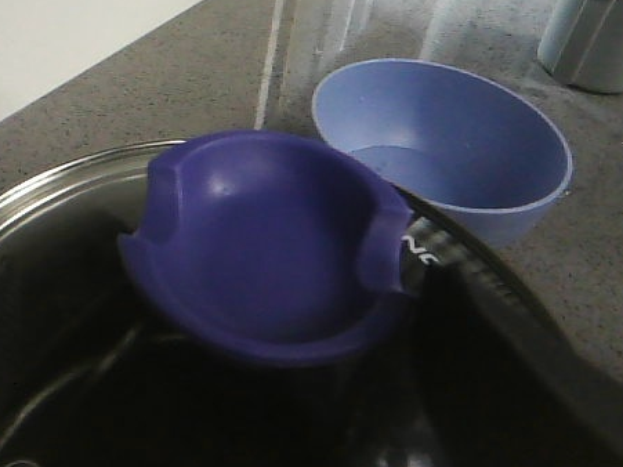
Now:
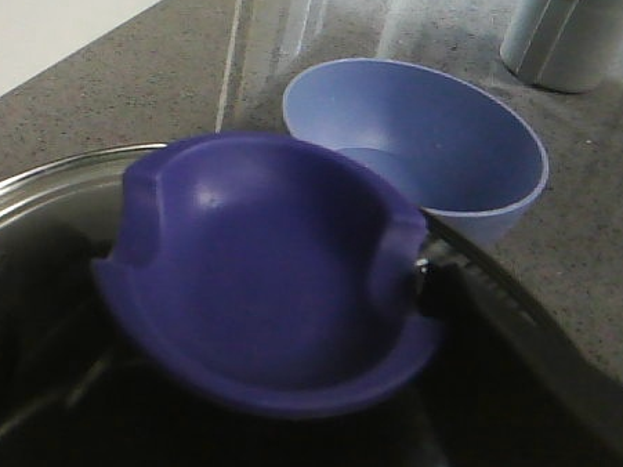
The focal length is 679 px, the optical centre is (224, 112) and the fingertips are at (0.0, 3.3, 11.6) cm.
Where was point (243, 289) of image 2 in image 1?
[248, 266]
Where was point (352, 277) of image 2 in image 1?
[343, 256]
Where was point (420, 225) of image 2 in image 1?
[405, 214]
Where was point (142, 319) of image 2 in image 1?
[160, 286]
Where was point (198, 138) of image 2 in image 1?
[214, 135]
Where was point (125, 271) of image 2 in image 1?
[146, 246]
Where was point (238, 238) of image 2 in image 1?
[246, 222]
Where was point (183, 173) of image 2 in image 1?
[200, 165]
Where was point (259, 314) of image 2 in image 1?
[260, 286]
